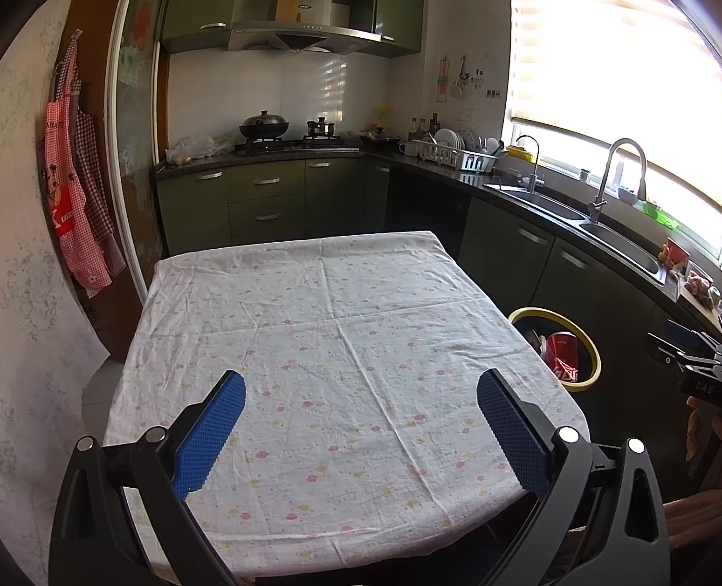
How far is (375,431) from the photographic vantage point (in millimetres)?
268

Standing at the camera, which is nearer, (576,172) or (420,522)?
(420,522)

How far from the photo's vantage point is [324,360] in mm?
346

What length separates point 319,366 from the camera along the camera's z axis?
33.6 centimetres

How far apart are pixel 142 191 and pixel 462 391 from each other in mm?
1461

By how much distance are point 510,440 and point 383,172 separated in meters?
1.645

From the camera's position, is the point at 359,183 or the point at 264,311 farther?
the point at 359,183

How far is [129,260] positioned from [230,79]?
1448 mm

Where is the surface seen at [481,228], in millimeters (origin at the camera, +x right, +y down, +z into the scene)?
(472, -253, 1034)

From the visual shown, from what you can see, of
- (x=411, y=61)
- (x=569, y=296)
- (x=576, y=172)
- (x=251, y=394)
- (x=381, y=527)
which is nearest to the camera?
(x=381, y=527)

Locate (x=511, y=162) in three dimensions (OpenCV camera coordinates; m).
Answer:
(0.837, -0.727, 1.323)

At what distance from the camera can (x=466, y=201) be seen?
1.067 m

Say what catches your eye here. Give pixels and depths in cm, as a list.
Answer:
- table [342, 315]: 42.0 cm
- can [563, 357]: 42.5 cm

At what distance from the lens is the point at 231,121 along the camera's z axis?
156.0 centimetres

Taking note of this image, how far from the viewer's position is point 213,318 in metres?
0.387

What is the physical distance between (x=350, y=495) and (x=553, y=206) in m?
1.334

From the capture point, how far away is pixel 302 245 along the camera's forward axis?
1.828 ft

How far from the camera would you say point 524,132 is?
4.104ft
